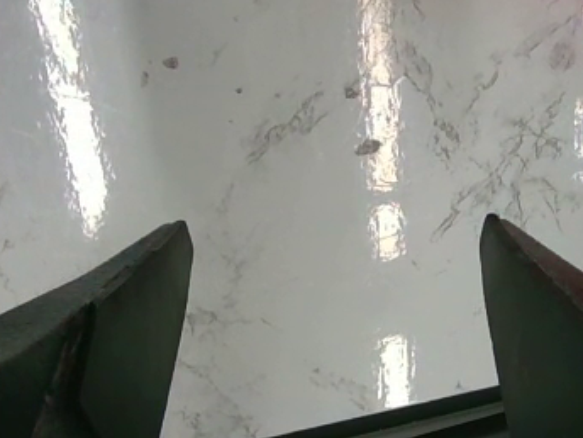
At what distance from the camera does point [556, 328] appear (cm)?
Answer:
9.7 centimetres
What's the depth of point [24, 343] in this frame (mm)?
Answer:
85 millimetres
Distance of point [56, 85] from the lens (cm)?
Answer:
24.3 centimetres
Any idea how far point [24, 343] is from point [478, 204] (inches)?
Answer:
9.5 inches
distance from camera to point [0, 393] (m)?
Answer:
0.072 metres
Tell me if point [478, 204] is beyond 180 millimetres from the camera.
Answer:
yep
